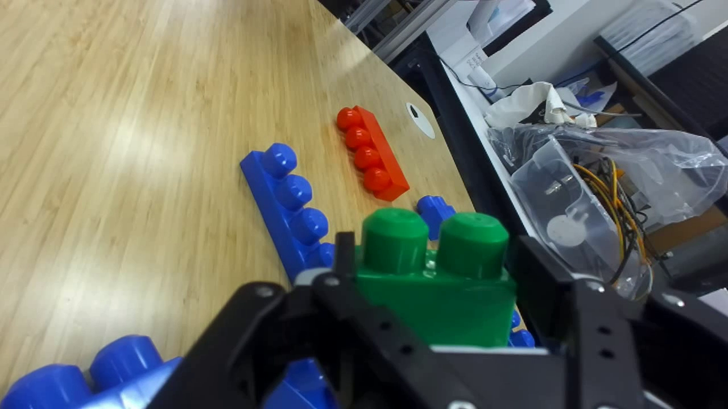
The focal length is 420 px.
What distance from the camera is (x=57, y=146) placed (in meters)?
0.24

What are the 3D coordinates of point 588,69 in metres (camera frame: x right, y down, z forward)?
(0.903, -0.552, 1.680)

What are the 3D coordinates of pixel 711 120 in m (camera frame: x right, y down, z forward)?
(1.081, -0.269, 1.298)

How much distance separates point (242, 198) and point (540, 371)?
0.905ft

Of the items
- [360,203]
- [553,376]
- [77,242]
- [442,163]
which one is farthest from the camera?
[442,163]

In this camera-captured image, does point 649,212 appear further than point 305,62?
Yes

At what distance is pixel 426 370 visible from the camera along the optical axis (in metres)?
0.08

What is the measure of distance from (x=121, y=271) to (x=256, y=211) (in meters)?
0.12

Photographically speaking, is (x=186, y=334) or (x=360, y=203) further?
(x=360, y=203)

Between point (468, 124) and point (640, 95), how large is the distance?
0.80m

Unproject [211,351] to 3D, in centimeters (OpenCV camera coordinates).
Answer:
(-3.3, 3.2, 9.1)

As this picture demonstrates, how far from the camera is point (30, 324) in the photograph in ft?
0.60

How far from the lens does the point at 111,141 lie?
26.7 cm

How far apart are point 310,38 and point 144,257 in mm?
501

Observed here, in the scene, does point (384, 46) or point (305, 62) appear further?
point (384, 46)

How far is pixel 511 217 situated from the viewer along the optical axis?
2.981 ft

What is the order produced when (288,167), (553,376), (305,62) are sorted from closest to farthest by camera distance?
(553,376) → (288,167) → (305,62)

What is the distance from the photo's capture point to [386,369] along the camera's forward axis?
0.08 meters

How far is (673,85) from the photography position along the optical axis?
4.689ft

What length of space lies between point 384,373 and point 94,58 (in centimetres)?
32.1

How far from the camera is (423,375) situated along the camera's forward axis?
78mm

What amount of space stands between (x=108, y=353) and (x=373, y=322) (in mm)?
142

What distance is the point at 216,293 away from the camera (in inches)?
10.26
